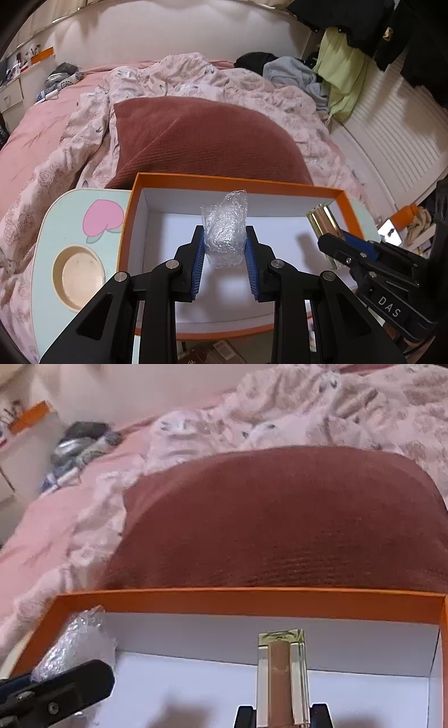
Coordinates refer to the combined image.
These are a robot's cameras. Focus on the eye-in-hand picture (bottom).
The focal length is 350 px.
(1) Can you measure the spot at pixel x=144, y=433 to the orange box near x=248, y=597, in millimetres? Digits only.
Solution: 1247
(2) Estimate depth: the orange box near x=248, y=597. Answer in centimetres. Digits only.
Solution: 16.4
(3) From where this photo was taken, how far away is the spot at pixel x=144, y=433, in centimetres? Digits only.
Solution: 127.7
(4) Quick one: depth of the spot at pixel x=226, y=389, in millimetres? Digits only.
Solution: 1221
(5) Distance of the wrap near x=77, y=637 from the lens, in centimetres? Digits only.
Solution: 15.6
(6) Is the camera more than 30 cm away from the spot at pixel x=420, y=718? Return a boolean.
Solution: false
